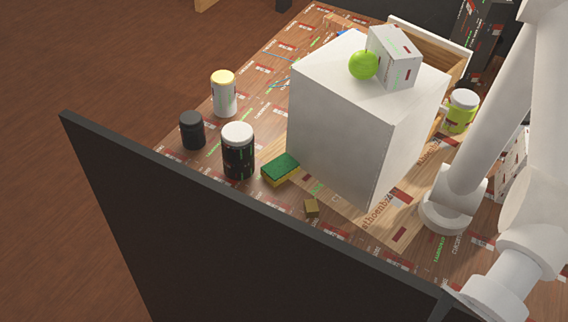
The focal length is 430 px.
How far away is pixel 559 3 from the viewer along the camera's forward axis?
1.733 feet

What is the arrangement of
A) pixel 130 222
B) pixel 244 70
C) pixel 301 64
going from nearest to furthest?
1. pixel 301 64
2. pixel 130 222
3. pixel 244 70

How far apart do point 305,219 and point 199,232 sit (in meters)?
0.257

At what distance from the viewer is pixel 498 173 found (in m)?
1.082

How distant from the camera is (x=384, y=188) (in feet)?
3.283

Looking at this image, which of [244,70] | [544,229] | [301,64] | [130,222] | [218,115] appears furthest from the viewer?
[244,70]

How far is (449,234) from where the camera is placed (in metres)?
0.967

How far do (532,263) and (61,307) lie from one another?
161.3 centimetres

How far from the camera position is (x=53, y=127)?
2207 mm

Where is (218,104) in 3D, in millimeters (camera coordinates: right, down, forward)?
(-180, -155, 1171)

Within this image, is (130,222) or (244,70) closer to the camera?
(130,222)

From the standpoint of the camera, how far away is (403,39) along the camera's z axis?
86.5 cm

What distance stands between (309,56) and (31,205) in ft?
5.084

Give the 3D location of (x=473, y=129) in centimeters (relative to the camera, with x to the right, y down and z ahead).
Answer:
(34.2, -5.6, 77.5)

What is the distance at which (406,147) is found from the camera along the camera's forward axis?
949 millimetres

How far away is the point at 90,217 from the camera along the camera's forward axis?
1.849 meters

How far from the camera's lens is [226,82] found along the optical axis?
44.16 inches

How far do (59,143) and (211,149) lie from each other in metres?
1.369

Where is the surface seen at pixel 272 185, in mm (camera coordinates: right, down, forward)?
(-29, 60, 1048)

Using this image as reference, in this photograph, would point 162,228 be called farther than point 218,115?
No

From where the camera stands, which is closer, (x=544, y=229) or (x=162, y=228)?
(x=544, y=229)

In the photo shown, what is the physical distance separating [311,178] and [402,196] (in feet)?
0.738

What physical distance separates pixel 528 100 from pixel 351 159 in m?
0.366
